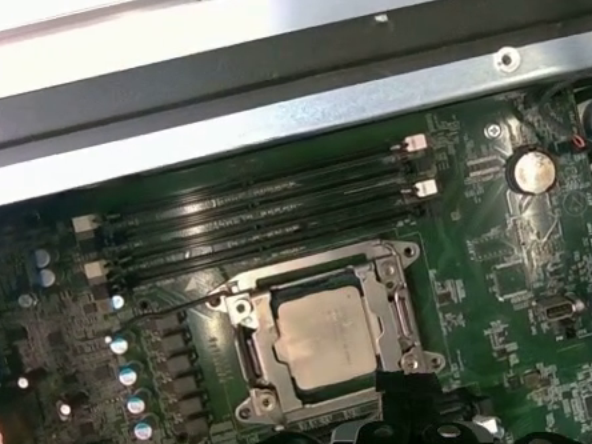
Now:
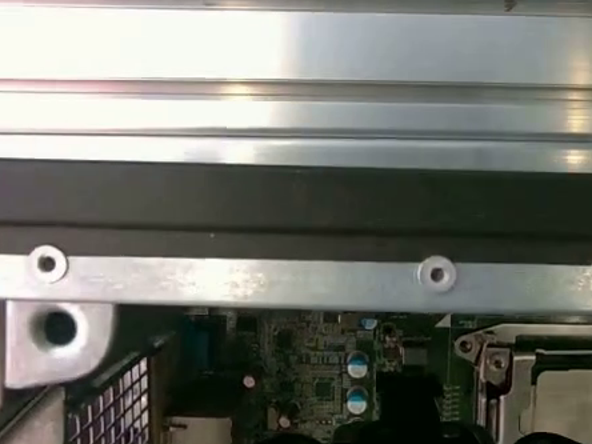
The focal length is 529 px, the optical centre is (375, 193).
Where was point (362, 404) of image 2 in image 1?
[132, 375]
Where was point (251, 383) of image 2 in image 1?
[25, 383]
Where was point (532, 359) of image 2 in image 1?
[268, 296]
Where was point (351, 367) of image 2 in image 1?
[113, 345]
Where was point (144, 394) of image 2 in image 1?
out of view
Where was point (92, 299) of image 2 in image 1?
out of view
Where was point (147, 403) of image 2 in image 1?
out of view
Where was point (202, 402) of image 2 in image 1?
out of view
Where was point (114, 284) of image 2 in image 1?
out of view
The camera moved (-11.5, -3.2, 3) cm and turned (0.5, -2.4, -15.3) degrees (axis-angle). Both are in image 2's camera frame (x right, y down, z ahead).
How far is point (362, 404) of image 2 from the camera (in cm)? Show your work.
Match in image 1: (132, 375)
Lens distortion: small
Without the rotation = (132, 375) rotated by (-0.5, 2.4, 15.3) degrees = (119, 310)
Shift in x = 119 − 362 = -243 px
Pixels from centre = 119 − 375 = -256 px
Depth = (focal length × move right − pixels from centre × move ahead) / shift = (529 × (-11.5) − (-256) × 3) / (-243) = (-6083.5 − (-768)) / (-243) = -5315.5 / (-243) = 21.9 cm
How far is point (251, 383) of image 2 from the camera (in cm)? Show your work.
Match in image 1: (25, 383)
Lens distortion: too large to triangulate
Depth by eye ≈ 21.3 cm
